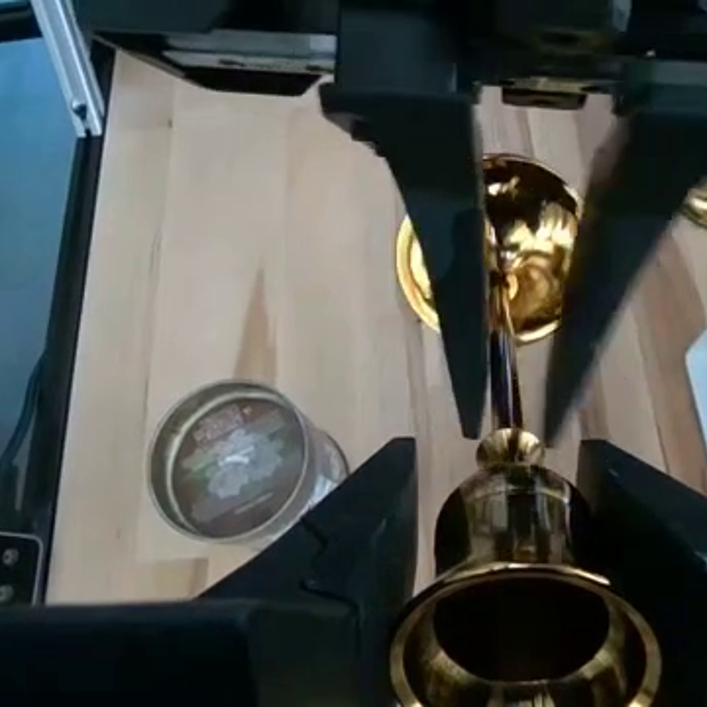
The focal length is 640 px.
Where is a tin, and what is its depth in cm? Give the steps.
Position in the image: (246, 464)
Edges: (169, 523), (296, 409)
Span in the image = sqrt((296 - 169)^2 + (523 - 409)^2) = 171 px
True span: about 7.7 cm
Distance from the camera = focal length * true span / span in the image = 640 * 7.7 / 171 = 28.8 cm
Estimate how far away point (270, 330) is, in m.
0.412
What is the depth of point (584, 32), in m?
0.118
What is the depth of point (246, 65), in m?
0.144
